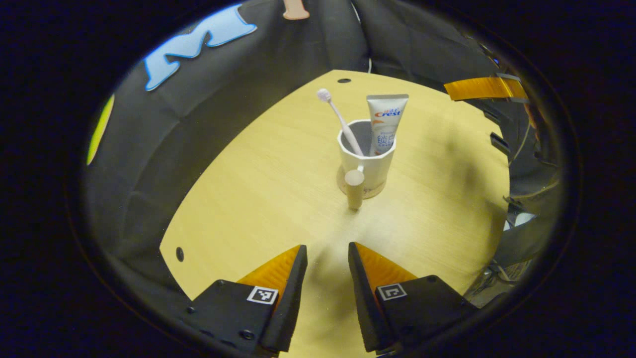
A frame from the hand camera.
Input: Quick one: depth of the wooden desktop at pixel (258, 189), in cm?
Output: about 33.0 cm
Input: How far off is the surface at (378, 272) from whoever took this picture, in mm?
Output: about 85 mm
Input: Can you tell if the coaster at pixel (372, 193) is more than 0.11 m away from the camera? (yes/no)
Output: yes
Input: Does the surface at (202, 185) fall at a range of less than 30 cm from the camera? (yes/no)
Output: no
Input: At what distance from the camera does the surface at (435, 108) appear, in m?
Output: about 0.347 m
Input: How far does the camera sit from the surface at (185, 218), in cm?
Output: about 33.7 cm
